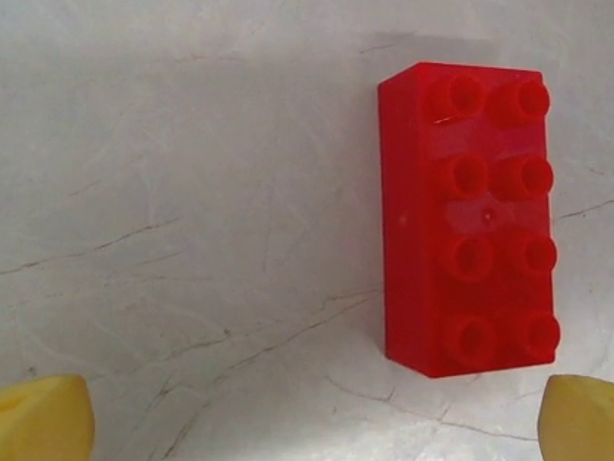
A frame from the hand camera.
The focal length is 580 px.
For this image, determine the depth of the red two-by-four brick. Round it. 0.12 m.
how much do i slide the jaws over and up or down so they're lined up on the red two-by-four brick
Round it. 0.03 m right, 0.02 m up.
